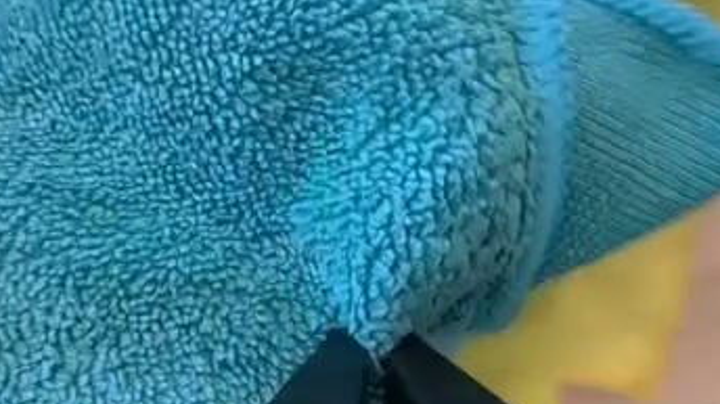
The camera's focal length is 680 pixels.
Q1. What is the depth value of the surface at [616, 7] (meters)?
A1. 0.102

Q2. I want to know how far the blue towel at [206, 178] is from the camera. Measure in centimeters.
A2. 10.9

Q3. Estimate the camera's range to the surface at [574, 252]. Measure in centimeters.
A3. 11.1

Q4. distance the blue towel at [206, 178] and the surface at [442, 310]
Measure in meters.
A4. 0.043

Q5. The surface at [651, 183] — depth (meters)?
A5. 0.106

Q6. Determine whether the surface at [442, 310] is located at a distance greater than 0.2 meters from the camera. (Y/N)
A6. N.

